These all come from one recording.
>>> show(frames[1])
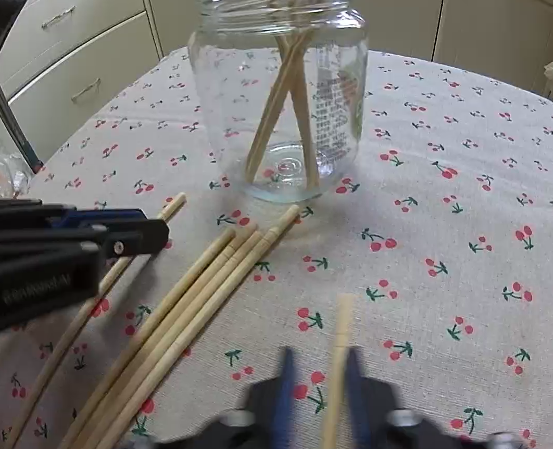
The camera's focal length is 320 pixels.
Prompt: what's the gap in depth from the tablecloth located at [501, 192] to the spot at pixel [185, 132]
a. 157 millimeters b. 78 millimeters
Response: b

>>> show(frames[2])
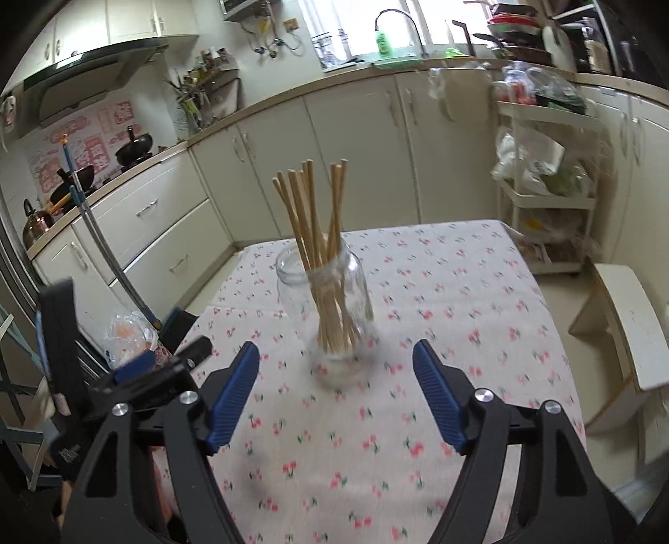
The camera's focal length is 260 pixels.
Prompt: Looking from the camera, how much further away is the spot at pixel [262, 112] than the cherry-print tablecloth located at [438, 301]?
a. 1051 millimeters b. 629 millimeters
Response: b

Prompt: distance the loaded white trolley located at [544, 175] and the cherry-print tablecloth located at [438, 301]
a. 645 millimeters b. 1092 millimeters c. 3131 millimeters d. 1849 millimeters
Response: a

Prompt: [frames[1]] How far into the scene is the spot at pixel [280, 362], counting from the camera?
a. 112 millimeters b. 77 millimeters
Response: a

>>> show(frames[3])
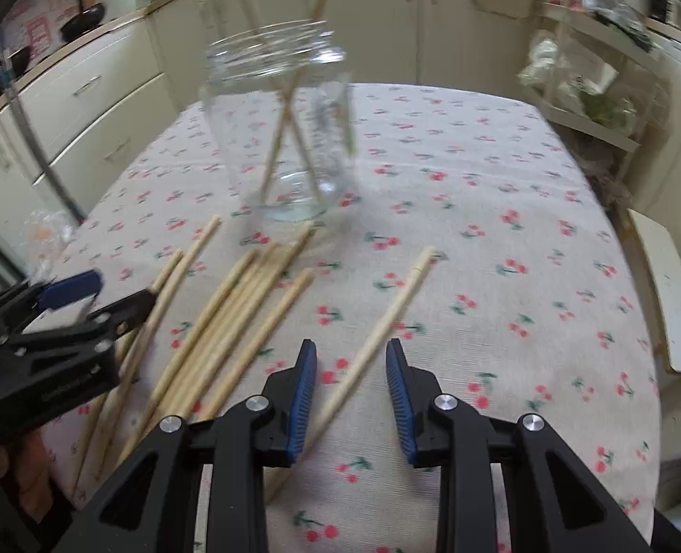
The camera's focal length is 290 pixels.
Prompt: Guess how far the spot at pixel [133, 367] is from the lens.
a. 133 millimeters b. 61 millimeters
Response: a

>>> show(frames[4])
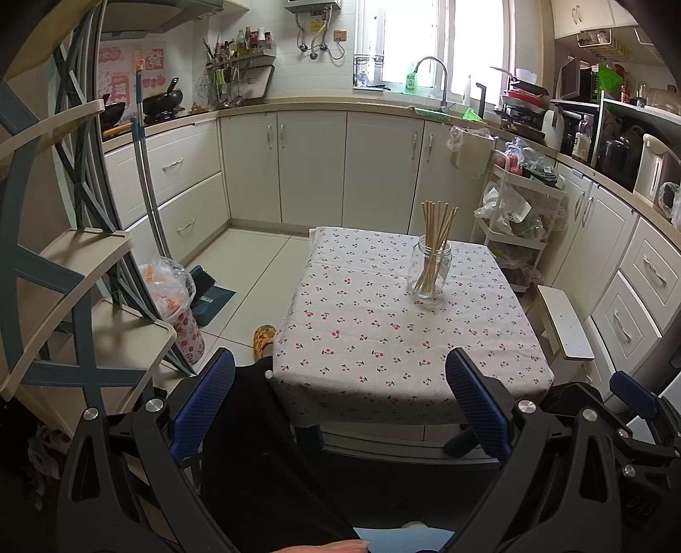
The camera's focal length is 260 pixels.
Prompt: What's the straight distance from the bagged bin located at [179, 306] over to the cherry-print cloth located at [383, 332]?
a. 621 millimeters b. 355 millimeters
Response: a

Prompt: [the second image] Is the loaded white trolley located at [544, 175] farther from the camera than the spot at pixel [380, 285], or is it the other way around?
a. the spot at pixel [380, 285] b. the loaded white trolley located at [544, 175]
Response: b

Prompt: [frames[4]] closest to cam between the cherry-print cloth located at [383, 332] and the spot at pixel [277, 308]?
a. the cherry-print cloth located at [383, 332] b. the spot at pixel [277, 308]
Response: a

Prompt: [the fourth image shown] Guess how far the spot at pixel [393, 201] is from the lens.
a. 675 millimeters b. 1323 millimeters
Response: b

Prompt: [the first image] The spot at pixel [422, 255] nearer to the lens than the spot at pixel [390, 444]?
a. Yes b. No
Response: b

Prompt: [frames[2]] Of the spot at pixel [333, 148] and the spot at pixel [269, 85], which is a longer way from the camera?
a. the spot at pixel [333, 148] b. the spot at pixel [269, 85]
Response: b

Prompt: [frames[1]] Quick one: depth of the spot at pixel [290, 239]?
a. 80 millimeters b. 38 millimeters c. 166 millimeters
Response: c

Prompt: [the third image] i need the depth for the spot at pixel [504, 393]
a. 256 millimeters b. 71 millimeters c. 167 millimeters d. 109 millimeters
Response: d

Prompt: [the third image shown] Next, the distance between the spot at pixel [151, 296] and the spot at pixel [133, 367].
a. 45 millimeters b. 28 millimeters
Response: a

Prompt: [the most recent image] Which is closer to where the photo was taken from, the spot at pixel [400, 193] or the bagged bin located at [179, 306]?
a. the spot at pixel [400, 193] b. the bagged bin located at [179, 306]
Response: b

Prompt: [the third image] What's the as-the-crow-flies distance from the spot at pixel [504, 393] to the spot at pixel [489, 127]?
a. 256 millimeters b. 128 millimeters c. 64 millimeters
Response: a

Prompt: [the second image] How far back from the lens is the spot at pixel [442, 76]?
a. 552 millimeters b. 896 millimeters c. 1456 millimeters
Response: a

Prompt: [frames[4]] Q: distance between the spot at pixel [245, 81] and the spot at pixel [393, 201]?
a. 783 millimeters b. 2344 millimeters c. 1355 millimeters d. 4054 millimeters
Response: c

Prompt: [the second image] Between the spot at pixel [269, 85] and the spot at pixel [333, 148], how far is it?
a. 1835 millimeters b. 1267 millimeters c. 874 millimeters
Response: c

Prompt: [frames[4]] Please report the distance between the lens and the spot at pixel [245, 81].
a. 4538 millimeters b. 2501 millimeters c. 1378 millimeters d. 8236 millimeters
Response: c

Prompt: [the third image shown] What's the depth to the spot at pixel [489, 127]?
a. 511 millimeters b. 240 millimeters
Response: b

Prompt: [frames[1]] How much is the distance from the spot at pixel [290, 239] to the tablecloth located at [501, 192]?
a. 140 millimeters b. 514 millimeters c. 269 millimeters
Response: a

